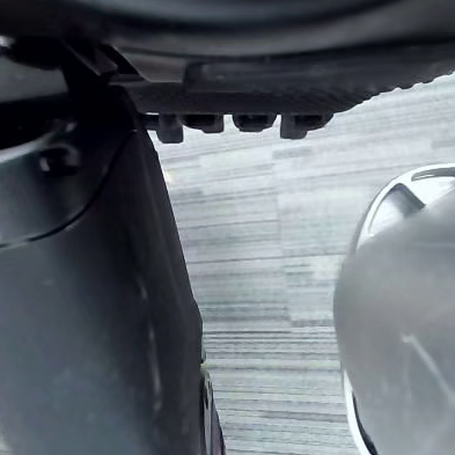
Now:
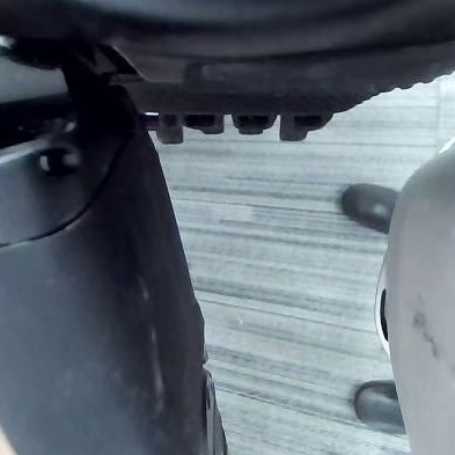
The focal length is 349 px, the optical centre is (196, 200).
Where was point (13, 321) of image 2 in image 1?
moved
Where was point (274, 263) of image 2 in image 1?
hidden
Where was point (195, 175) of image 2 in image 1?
hidden
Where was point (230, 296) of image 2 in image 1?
hidden
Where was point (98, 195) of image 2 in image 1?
on the gripper
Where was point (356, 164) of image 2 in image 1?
[218, 279]
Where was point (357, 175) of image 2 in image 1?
[220, 288]
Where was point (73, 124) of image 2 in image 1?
on the gripper
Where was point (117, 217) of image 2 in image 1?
on the gripper
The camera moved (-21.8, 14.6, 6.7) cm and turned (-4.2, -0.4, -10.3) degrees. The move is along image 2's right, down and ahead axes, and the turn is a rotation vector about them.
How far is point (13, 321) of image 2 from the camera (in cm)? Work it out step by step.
In image 1: it moved, so can't triangulate
Estimated depth ≈ 5.5 cm
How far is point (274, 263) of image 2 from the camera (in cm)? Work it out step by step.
In image 1: hidden, so can't triangulate
Estimated depth ≈ 55.1 cm
